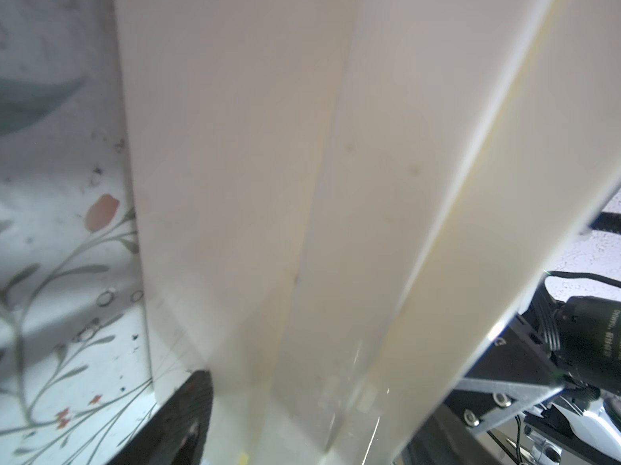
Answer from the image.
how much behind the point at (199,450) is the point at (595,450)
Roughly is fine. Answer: 7 inches
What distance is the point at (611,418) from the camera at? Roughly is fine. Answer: 8 inches
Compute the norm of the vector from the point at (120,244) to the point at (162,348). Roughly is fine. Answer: 2 inches
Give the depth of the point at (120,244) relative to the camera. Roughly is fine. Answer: 3 inches
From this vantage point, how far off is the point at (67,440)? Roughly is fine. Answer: 4 inches
